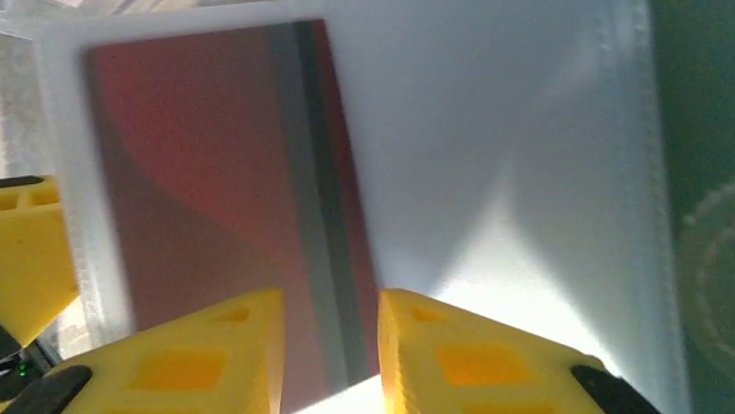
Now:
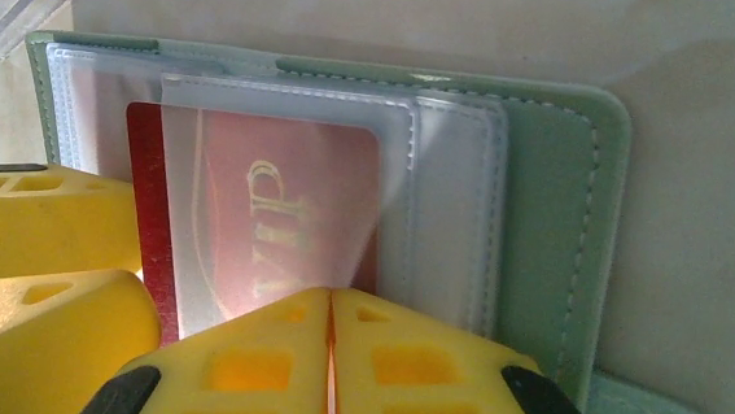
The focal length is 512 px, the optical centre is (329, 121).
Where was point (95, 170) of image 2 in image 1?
hidden
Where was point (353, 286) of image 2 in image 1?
moved
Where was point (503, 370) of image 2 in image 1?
on the gripper
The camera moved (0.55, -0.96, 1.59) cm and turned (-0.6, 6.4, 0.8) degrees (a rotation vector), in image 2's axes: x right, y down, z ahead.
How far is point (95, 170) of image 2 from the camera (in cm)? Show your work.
Same point in image 1: hidden, so can't triangulate
Depth ≈ 14.5 cm
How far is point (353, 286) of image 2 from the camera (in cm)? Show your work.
Same point in image 1: it moved, so can't triangulate
Depth ≈ 9.1 cm
